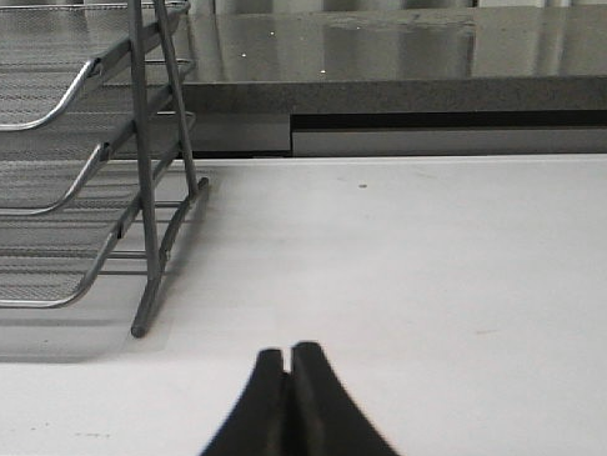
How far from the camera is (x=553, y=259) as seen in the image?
1.737 feet

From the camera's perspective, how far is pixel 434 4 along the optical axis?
1.359 meters

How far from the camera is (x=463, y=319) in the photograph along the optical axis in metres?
0.453

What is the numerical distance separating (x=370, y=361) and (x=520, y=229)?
247mm

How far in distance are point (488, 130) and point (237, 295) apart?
413mm

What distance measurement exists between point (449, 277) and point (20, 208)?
324mm

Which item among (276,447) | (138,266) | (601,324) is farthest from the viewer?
(138,266)

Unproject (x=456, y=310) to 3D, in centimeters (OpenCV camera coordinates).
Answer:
(11.4, 6.1, 46.2)

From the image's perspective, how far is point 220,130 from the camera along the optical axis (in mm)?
750

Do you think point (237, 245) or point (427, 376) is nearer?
point (427, 376)

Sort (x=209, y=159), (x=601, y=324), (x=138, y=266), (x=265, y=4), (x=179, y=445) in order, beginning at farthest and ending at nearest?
(x=265, y=4), (x=209, y=159), (x=138, y=266), (x=601, y=324), (x=179, y=445)

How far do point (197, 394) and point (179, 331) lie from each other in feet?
0.224

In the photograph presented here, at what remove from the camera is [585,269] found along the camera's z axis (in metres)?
0.514

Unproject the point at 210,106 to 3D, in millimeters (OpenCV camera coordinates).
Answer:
(-112, -146, 736)

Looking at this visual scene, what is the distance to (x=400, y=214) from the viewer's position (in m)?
0.611

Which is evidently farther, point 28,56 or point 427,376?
point 28,56

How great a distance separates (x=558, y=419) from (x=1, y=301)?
13.82 inches

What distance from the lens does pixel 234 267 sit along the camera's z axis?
20.63 inches

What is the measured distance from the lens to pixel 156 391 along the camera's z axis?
1.269 feet

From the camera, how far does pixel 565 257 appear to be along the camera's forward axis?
1.744 feet

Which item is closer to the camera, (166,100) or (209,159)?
(166,100)

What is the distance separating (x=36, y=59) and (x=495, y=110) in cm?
49.8

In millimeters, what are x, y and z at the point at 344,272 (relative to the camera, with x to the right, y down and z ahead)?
(34, 37, 513)
